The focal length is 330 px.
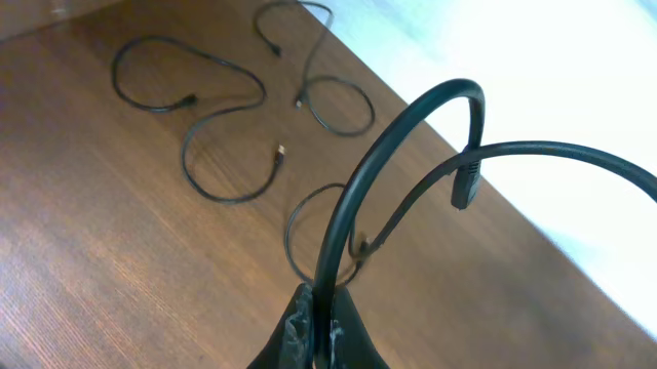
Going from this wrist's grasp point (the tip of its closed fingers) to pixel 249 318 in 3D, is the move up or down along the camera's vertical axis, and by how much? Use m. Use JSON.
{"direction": "down", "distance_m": 0.146}

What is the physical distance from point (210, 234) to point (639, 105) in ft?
2.140

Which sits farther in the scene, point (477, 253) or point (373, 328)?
point (477, 253)

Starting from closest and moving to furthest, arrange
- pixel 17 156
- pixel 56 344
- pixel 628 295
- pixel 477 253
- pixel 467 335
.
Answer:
pixel 56 344 → pixel 17 156 → pixel 467 335 → pixel 477 253 → pixel 628 295

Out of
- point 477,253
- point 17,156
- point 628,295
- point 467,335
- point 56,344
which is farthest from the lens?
point 628,295

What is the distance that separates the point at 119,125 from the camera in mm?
494

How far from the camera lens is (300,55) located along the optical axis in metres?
0.680

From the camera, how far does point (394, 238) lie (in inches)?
22.83

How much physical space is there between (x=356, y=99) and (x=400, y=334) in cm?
44.5

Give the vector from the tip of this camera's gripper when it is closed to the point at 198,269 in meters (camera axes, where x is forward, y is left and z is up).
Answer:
(0.357, 0.177, -0.080)

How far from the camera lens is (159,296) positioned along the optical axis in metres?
0.423

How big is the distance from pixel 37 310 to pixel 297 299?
454mm

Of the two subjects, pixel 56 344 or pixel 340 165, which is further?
pixel 340 165

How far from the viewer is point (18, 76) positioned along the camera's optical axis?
0.472 metres

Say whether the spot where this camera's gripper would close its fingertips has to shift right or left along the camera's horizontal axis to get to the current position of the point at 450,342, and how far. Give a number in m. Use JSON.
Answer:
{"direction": "right", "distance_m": 0.197}

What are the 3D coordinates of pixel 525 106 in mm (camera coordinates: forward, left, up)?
(586, -347, 141)

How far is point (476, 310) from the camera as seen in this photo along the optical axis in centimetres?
57.9

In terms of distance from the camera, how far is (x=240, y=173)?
0.530m

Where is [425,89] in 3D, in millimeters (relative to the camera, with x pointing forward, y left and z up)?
(689, -199, 199)

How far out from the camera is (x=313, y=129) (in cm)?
61.5

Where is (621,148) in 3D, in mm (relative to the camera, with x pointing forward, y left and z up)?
(531, -471, 61)

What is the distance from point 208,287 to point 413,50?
22.05 inches

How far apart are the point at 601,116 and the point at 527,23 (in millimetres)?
189

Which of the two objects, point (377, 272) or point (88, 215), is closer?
point (88, 215)

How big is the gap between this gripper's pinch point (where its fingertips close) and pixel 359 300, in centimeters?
44.4

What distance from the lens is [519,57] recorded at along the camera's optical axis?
0.545 meters

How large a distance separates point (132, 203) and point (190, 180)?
0.081 meters
